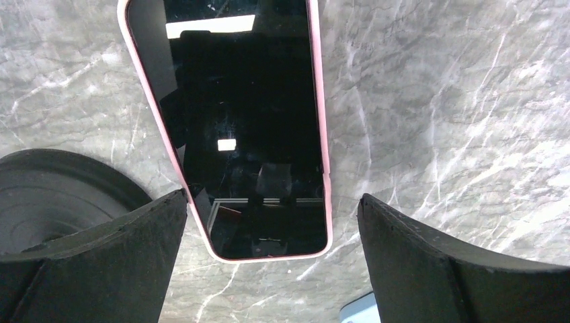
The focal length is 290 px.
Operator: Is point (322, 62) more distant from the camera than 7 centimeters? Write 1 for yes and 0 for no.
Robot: 1
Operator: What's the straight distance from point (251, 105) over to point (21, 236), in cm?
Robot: 15 centimeters.
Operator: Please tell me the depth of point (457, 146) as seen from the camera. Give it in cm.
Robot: 15 centimeters.
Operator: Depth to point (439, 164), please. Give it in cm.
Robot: 15 centimeters.
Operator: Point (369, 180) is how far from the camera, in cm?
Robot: 16 centimeters.
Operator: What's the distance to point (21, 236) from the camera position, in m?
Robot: 0.16 meters.
